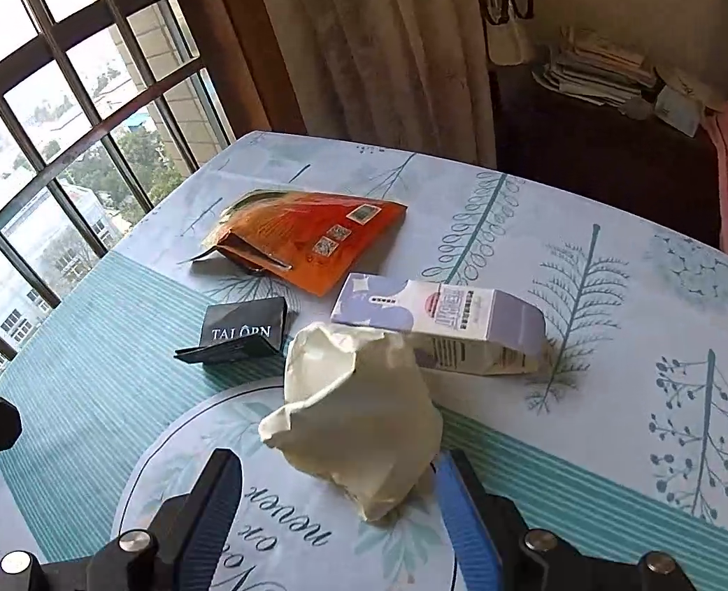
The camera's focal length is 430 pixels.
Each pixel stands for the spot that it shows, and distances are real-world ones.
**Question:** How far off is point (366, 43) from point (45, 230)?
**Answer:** 65.1 cm

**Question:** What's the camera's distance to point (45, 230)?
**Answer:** 54.7 cm

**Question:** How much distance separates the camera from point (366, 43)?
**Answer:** 72.3 cm

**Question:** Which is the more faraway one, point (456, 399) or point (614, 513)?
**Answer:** point (456, 399)

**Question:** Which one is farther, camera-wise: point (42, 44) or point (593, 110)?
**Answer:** point (593, 110)

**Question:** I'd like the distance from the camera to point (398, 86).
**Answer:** 79.4 cm

